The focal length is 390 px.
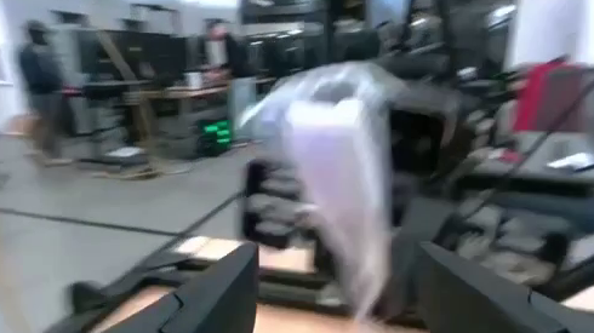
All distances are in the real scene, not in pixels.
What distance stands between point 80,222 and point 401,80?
3347mm

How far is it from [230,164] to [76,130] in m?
1.828

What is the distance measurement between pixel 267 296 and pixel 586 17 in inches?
201.39

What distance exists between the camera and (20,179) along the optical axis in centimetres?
418.8

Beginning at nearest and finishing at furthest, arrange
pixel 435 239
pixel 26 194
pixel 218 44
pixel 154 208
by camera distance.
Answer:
pixel 435 239, pixel 154 208, pixel 26 194, pixel 218 44

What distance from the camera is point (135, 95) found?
4542 mm

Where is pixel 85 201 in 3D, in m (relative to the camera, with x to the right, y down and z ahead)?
(-1.909, 0.319, 3.517)

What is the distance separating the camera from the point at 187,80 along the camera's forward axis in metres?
4.957

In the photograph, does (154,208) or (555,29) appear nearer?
(154,208)

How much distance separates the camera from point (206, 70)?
203.74 inches

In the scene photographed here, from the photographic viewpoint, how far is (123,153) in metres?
4.565

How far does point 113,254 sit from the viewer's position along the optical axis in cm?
254.0

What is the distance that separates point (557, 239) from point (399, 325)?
34.5cm

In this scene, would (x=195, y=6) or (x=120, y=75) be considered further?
(x=195, y=6)

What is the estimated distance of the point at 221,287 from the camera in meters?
0.075

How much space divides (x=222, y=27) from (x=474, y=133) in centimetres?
570.3

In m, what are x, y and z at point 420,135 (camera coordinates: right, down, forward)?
(0.069, -0.017, 0.222)

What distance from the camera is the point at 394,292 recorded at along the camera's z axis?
0.542 feet

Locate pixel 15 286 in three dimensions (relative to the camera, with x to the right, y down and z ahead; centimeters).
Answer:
(-160.7, 68.4, 218.5)

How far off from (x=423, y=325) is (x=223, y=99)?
502.4 cm

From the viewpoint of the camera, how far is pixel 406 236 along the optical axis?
194mm

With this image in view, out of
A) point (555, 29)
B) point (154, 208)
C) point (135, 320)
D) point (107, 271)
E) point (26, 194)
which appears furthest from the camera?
point (555, 29)

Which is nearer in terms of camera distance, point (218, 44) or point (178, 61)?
point (178, 61)
